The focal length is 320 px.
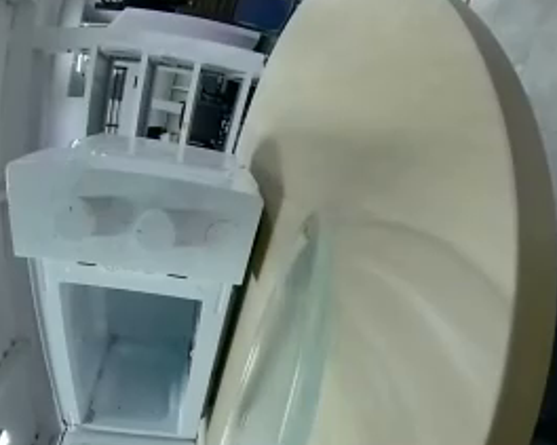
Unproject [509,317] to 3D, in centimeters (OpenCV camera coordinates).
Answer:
(6.5, 2.1, 7.8)

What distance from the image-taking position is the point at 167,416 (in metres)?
0.459

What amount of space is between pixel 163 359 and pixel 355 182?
1.907 feet

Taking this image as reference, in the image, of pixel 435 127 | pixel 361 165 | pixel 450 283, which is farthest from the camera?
pixel 361 165

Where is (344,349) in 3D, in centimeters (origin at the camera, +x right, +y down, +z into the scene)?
(3.4, 6.0, 14.8)

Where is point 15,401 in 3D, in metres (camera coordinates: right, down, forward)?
(-3.256, 1.899, 2.693)

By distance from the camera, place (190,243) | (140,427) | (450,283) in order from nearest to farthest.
1. (450,283)
2. (190,243)
3. (140,427)

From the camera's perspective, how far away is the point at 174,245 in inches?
11.62

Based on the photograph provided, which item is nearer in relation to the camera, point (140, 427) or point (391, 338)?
point (391, 338)

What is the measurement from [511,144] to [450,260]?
4.3cm

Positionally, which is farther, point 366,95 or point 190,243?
point 190,243

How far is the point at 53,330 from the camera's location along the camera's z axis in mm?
327

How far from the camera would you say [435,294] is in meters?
0.107

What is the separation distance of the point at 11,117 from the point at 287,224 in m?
3.724

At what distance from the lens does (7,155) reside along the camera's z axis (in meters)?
2.771

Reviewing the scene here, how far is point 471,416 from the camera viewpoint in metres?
0.073

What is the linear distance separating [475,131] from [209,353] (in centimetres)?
37.8

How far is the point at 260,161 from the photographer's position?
47.5cm

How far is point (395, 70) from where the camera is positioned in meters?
0.181

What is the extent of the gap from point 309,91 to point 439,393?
11.78 inches

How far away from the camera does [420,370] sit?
9.9 centimetres

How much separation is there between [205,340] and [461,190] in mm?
351

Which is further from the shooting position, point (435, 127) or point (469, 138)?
point (435, 127)
